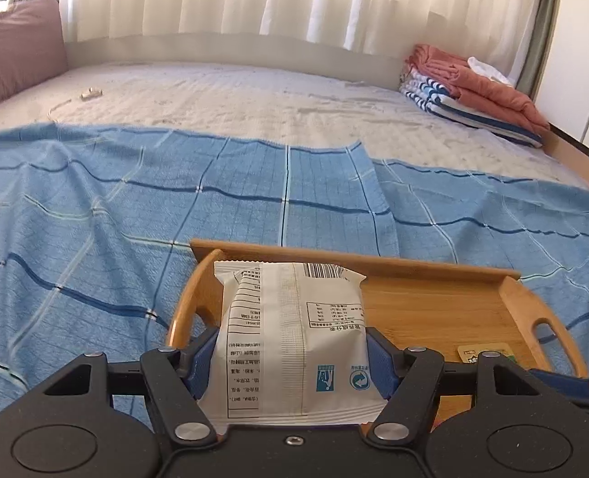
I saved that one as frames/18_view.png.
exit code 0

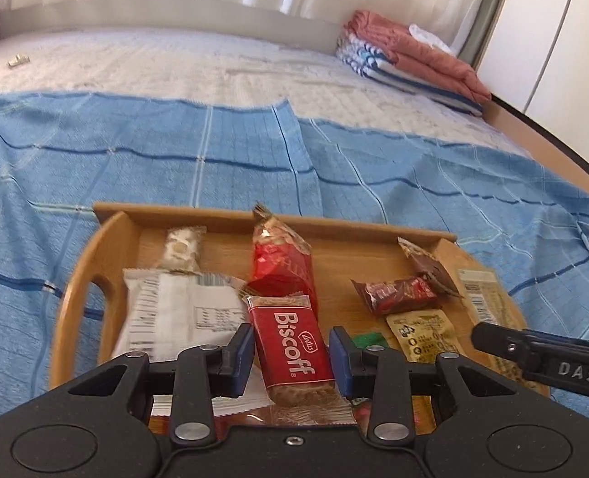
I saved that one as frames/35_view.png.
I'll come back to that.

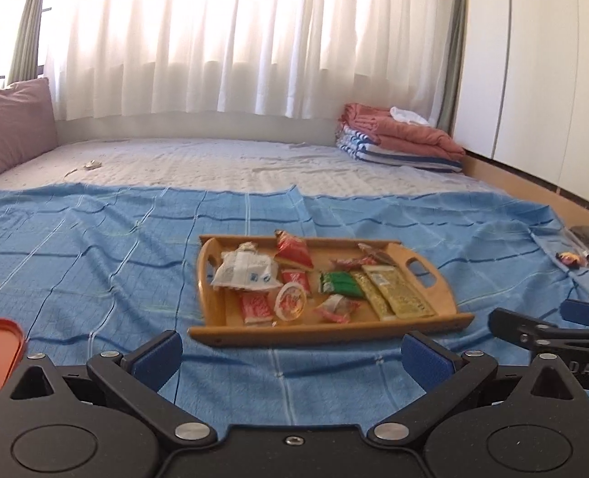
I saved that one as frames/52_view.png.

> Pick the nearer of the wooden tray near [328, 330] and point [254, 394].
Point [254, 394].
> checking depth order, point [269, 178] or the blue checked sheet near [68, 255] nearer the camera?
The blue checked sheet near [68, 255].
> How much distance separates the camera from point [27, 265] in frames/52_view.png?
~43.4 cm.
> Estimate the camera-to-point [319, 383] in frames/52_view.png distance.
~32.3 cm.
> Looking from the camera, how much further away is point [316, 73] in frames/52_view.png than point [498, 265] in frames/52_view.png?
~95.1 cm.
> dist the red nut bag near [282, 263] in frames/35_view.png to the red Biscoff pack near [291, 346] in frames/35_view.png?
~7.2 cm.
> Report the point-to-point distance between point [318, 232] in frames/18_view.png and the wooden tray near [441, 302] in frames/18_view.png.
~15.4 cm.
